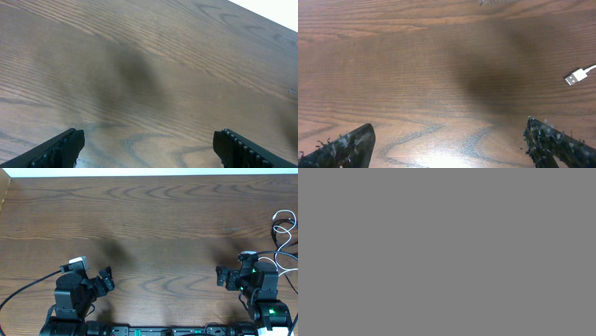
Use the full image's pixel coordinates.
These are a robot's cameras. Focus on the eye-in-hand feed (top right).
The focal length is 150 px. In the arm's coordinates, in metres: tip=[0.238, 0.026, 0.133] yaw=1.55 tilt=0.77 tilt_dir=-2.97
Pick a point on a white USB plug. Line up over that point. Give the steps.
White USB plug: at (576, 77)
Where the gripper would land: (462, 136)
Offset right in the image ~ 0.166 m
Offset up in the image ~ 0.082 m
Image right, in the arm's axes = (cos(yaw), sin(yaw)) = (cos(1.55), sin(1.55)) = (0.021, 1.000)
Image up, in the arm's axes = (-sin(yaw), cos(yaw)) = (-1.000, 0.021)
Move = offset right * image right + offset up * image up = 0.166 * (0.021, 1.000) + 0.082 * (-1.000, 0.021) = (-0.079, 0.168) m
Goal = tip + move = (0.238, 0.026) + (-0.079, 0.168) = (0.159, 0.194) m
Distance to move = sqrt((-0.079)**2 + 0.168**2) = 0.186 m
Lined up before moving (within 0.02 m)? 0.186 >= 0.02, so no
